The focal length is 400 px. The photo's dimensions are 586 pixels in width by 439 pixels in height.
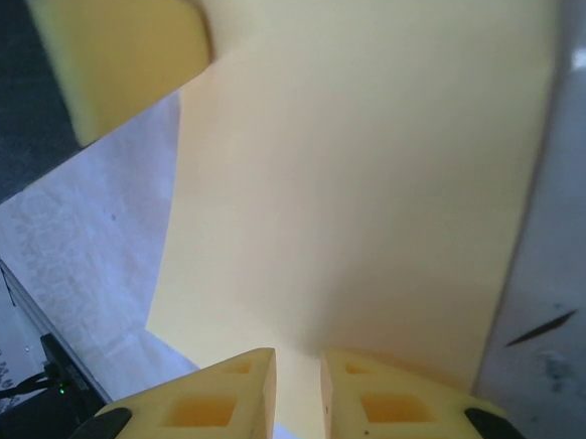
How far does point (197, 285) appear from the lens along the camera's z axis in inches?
5.69

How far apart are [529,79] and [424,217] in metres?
0.028

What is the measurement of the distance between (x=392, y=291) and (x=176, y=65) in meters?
0.069

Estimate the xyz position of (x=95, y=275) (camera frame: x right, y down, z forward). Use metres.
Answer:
(-0.116, 0.033, 0.233)

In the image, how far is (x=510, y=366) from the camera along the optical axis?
0.070 meters

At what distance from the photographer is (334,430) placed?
0.221 ft

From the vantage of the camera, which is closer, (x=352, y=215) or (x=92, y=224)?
(x=352, y=215)

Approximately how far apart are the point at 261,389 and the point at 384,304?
0.032 metres

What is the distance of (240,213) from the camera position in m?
0.114

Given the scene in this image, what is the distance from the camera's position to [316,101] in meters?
0.083

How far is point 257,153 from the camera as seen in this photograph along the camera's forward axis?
101mm

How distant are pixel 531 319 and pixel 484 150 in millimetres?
29

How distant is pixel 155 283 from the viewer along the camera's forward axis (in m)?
0.172

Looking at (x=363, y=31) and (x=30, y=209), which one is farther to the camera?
(x=30, y=209)

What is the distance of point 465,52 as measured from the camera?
6.0cm

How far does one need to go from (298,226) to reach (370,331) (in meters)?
0.030

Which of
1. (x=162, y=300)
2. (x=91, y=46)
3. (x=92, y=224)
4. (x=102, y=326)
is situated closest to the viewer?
(x=91, y=46)

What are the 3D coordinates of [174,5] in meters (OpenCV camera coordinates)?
(-0.026, -0.046, 0.085)

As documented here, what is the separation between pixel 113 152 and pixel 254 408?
13.4 centimetres

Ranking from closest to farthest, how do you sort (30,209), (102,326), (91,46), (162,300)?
(91,46) < (162,300) < (102,326) < (30,209)

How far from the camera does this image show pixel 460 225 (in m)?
0.069

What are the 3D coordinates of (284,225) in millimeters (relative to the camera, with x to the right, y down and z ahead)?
(-2, 1, 102)

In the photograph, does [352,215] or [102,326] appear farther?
[102,326]
